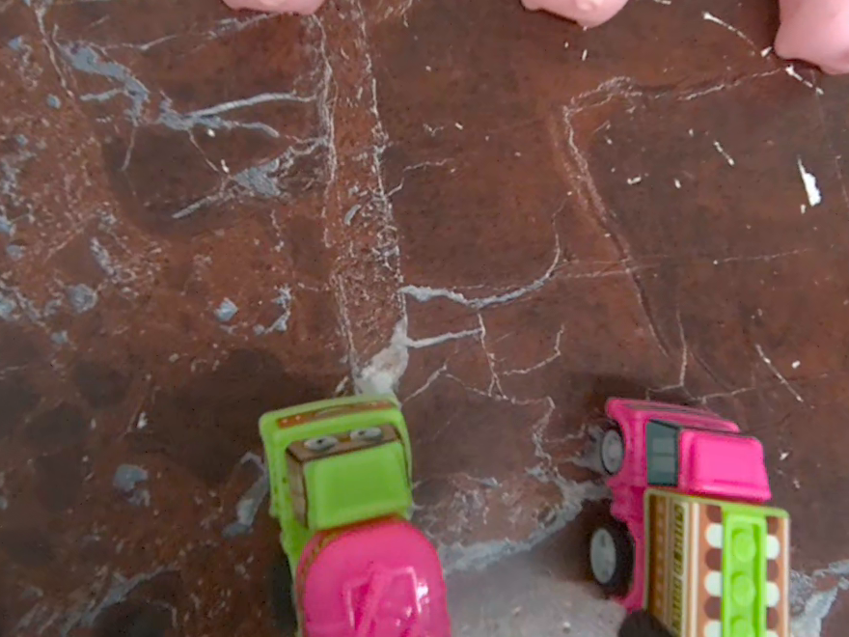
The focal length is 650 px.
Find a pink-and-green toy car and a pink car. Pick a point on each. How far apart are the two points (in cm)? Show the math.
Pink-and-green toy car: pixel (365, 568), depth ≈ 11.2 cm
Pink car: pixel (673, 448), depth ≈ 13.7 cm
Offset across the image ≈ 6.5 cm
Depth offset = 13.7 - 11.2 = 2.5 cm
Total distance = sqrt(offset across the image^2 + depth offset^2) = sqrt(6.5^2 + 2.5^2) = 7.0 cm
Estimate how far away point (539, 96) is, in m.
0.174
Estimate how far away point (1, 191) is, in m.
0.140
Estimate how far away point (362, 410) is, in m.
0.132
